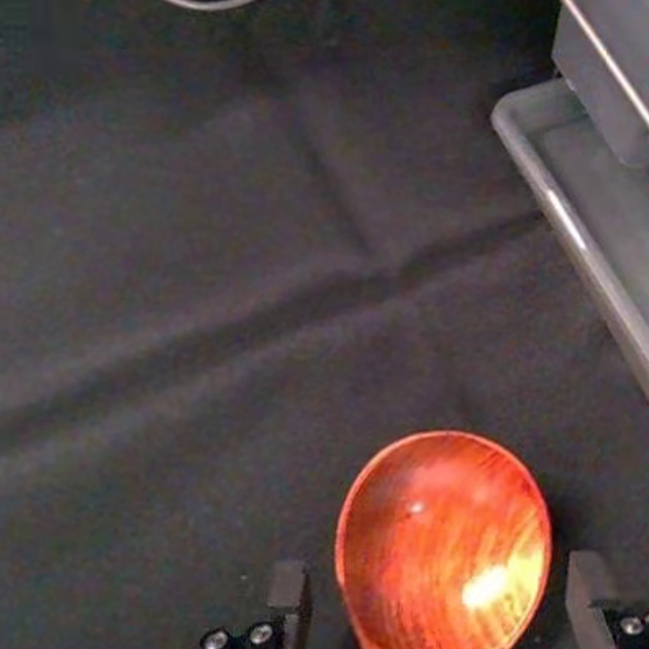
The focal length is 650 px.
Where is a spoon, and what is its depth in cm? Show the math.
Position in the image: (441, 546)
Edge pixels: (339, 582), (549, 557)
Size in the image = √((549 - 339)² + (582 - 557)²) = 211 px
Physical size ≈ 6.0 cm
Depth = focal length × physical size / size in the image = 650 × 6.0 / 211 = 18.5 cm
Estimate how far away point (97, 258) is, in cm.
25.1
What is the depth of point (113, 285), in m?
0.247
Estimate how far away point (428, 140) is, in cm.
26.9
